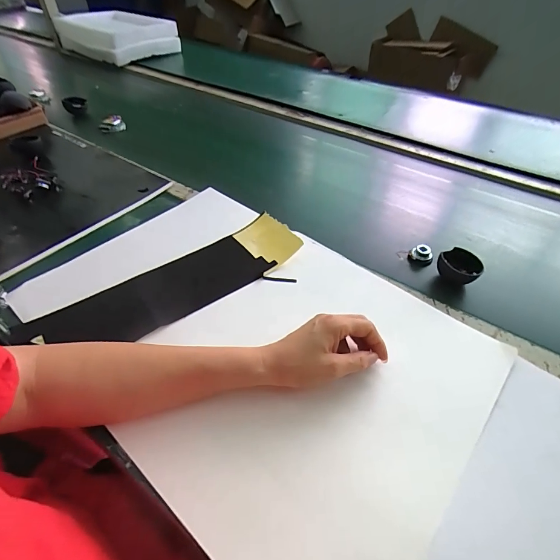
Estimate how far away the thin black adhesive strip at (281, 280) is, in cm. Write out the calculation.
Edge pixels: (262, 278), (296, 281)
Physical size ~ 5.0 cm
Apparent size = sqrt((296 - 262)**2 + (281 - 278)**2) = 34 px
Focal length ~ 340 px
Depth = focal length * physical size / apparent size = 340 * 5.0 / 34 = 50.0 cm
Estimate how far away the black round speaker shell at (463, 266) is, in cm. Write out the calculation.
Edge pixels: (436, 266), (484, 266)
Physical size ~ 6.9 cm
Apparent size = 484 - 436 = 48 px
Depth = focal length * physical size / apparent size = 340 * 6.9 / 48 = 48.9 cm
